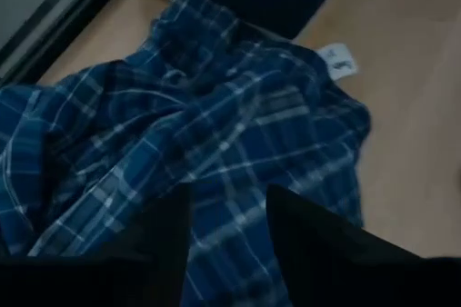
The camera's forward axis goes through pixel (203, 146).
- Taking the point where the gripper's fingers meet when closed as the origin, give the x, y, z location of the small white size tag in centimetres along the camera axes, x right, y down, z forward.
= (12.1, -11.2, 18.2)
